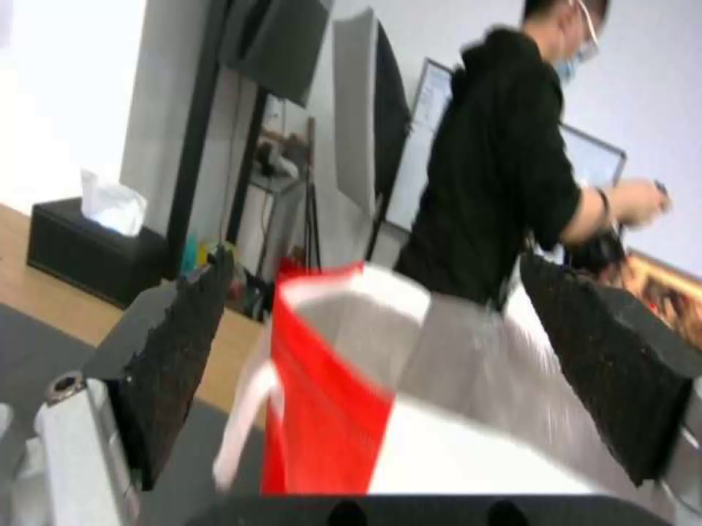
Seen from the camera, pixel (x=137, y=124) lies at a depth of 81cm.
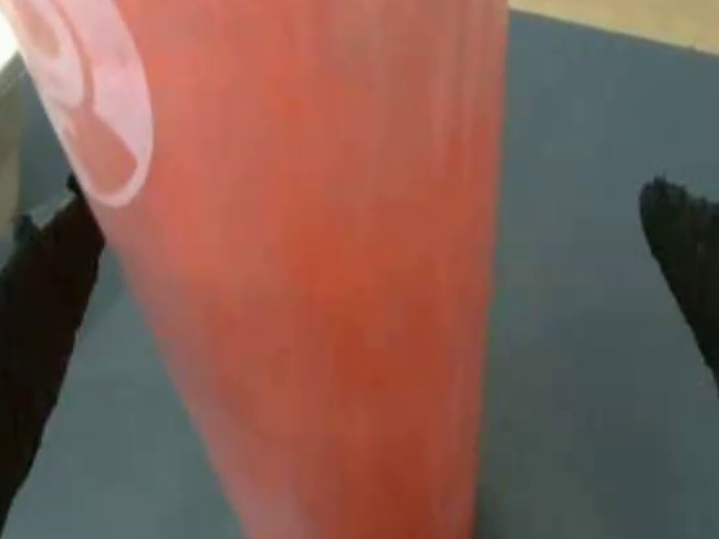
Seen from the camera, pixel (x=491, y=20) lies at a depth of 8cm.
